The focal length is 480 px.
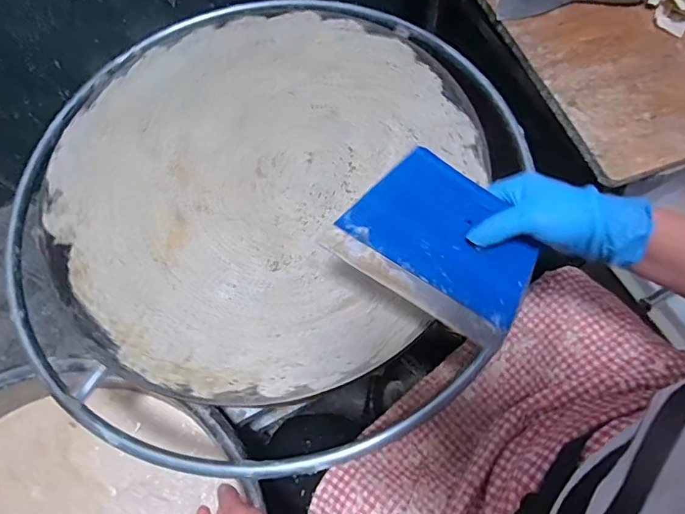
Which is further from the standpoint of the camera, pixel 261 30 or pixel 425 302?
pixel 261 30

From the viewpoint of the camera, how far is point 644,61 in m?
0.665

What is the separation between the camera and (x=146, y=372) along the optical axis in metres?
0.530

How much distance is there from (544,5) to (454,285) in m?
0.555

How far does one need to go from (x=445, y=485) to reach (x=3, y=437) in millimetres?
648

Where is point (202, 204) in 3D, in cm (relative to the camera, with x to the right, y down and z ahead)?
(-17.8, -6.7, 60.8)

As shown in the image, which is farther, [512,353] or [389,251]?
[512,353]

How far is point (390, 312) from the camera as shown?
20.98 inches

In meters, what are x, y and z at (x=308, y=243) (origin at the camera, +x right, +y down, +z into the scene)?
(-0.040, -0.016, 0.577)

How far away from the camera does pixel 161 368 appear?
53.0 centimetres

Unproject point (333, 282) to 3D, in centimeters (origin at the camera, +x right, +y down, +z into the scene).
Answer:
(-1.0, 3.0, 55.2)

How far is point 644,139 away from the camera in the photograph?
621mm

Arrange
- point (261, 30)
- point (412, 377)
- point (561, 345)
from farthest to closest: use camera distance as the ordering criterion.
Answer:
point (412, 377) > point (261, 30) > point (561, 345)

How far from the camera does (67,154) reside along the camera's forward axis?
652mm

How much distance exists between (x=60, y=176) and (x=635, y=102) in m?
0.783

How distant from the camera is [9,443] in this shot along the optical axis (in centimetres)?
72.5

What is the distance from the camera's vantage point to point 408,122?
0.632m

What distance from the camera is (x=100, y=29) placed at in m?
1.018

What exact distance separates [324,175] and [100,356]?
0.336 meters

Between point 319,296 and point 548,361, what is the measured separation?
292 millimetres

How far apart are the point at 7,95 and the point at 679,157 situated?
128.3 centimetres

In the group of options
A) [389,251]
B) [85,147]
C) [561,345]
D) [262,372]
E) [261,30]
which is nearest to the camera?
[389,251]
